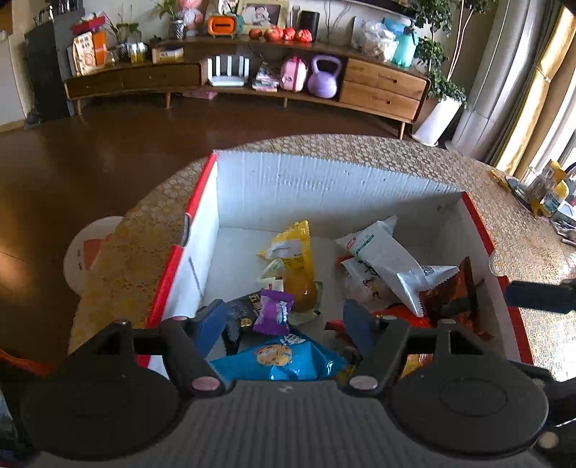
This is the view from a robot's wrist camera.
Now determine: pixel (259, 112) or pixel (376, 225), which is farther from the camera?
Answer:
pixel (259, 112)
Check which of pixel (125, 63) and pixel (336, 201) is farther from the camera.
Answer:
pixel (125, 63)
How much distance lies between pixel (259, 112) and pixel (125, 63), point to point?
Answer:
1.02 m
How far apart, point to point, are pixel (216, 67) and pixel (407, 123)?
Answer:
1.32 m
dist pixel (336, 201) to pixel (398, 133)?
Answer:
1.62 m
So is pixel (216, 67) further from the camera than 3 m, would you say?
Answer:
no
